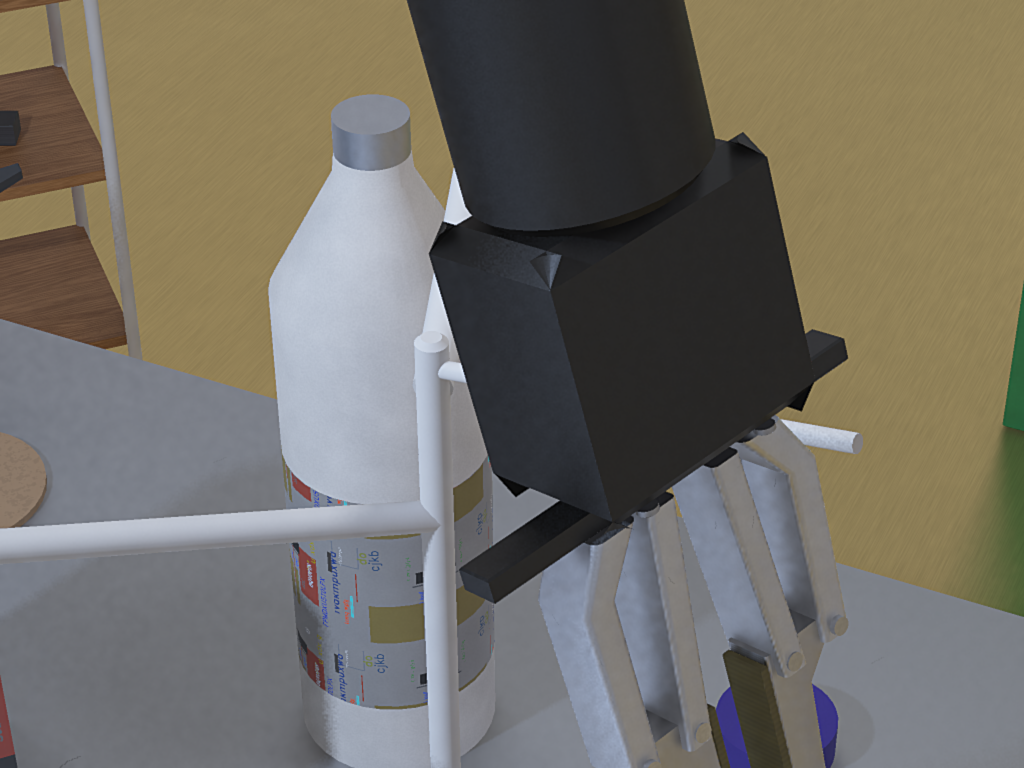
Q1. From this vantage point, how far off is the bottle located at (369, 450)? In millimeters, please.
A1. 939 millimeters

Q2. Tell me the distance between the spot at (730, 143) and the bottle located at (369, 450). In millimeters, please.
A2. 490 millimeters

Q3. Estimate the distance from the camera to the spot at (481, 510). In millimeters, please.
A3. 990 millimeters

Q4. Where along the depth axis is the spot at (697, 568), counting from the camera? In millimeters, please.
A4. 1158 millimeters

